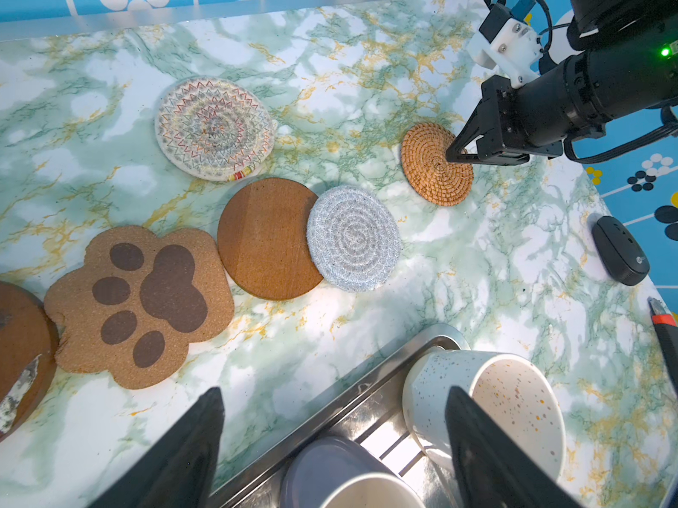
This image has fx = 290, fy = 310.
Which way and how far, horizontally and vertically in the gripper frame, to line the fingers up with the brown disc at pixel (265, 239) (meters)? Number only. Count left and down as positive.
[0.058, 0.030]

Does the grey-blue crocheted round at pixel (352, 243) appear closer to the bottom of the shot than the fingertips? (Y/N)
N

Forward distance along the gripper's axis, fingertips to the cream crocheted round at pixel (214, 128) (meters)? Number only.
0.232

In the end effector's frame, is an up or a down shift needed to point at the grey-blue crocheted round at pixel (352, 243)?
down

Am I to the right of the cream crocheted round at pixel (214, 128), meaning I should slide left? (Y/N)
Y

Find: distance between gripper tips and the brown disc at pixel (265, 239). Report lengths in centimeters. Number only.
18.5

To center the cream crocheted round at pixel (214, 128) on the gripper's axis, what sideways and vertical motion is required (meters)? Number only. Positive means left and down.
[0.111, -0.053]

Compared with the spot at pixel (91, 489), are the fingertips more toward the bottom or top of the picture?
top

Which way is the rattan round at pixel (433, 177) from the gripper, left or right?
right

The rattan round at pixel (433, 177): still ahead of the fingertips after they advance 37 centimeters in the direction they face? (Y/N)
N

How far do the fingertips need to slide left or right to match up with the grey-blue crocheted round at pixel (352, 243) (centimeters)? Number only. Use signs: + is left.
-2.4

